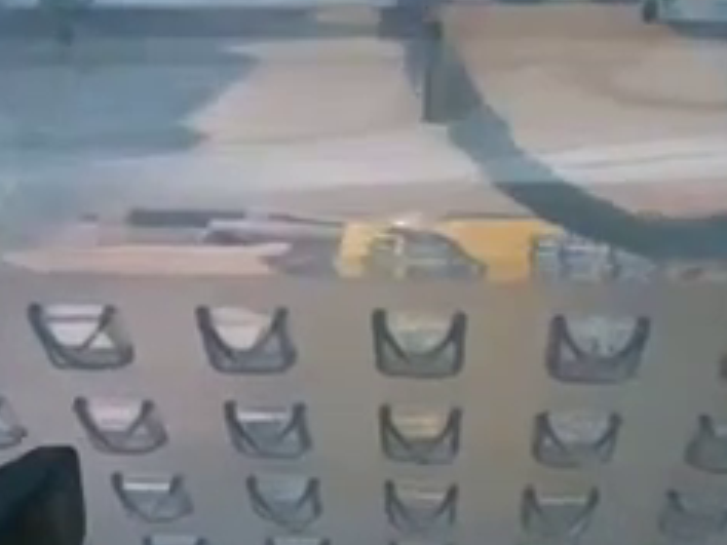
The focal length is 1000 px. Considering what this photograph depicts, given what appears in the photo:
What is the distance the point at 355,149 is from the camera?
96 mm

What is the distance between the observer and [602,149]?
0.308ft

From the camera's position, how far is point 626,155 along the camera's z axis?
9.3 centimetres

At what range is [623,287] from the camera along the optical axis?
97 millimetres

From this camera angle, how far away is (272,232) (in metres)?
0.10

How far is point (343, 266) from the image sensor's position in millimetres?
97

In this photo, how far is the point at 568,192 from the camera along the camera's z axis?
3.66 inches

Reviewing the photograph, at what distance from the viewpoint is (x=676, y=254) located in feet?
0.31
